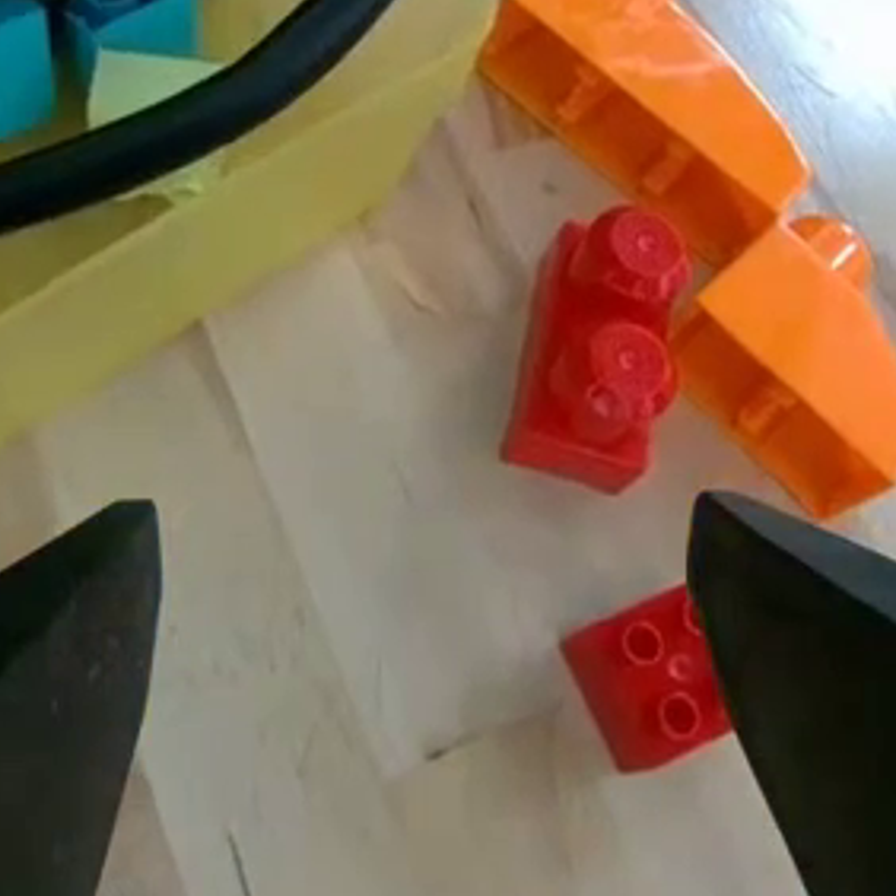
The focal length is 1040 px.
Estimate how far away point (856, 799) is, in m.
0.08
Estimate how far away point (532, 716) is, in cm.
23.1
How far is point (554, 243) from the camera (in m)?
0.27
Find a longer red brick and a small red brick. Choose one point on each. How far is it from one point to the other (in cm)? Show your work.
Longer red brick: at (602, 354), depth: about 22.9 cm
Small red brick: at (649, 678), depth: about 21.9 cm
Difference across the image: about 6.9 cm
Depth difference = 22.9 - 21.9 = 1.0 cm
Straight-line distance = sqrt(difference across the image^2 + depth difference^2) = sqrt(6.9^2 + 1.0^2) = 7.0 cm
